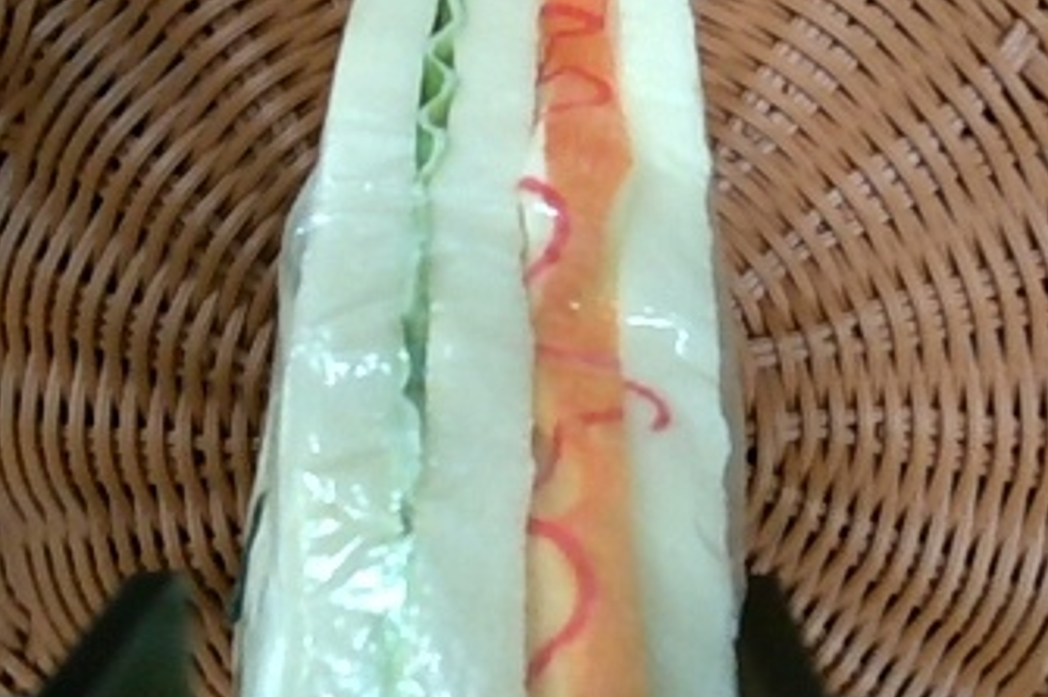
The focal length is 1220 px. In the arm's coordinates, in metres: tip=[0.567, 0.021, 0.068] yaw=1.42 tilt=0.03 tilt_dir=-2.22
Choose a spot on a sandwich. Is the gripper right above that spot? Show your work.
Sandwich: pixel (498, 495)
Where the gripper would land: (463, 617)
Offset right in the image ≈ 0.007 m
Offset up in the image ≈ 0.028 m
Image right, in the arm's axes = (cos(yaw), sin(yaw)) = (cos(1.42), sin(1.42)) = (0.150, 0.989)
Image up, in the arm's axes = (-sin(yaw), cos(yaw)) = (-0.989, 0.150)
Move = offset right × image right + offset up × image up = 0.007 × (0.150, 0.989) + 0.028 × (-0.989, 0.150) = (-0.027, 0.011) m
Goal = tip + move = (0.567, 0.021) + (-0.027, 0.011) = (0.540, 0.032) m
Distance to move = √((-0.027)² + 0.011²) = 0.029 m
Lined up (within 0.02 m)? 0.029 ≥ 0.02, so no
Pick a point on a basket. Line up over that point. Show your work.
Basket: pixel (1046, 89)
Where the gripper would land: (463, 617)
Offset right in the image ≈ 0.095 m
Offset up in the image ≈ 0.068 m
Image right, in the arm's axes = (cos(yaw), sin(yaw)) = (cos(1.42), sin(1.42)) = (0.150, 0.989)
Image up, in the arm's axes = (-sin(yaw), cos(yaw)) = (-0.989, 0.150)
Move = offset right × image right + offset up × image up = 0.095 × (0.150, 0.989) + 0.068 × (-0.989, 0.150) = (-0.053, 0.104) m
Goal = tip + move = (0.567, 0.021) + (-0.053, 0.104) = (0.514, 0.125) m
Distance to move = √((-0.053)² + 0.104²) = 0.117 m
Lined up already (within 0.02 m)? 0.117 ≥ 0.02, so no
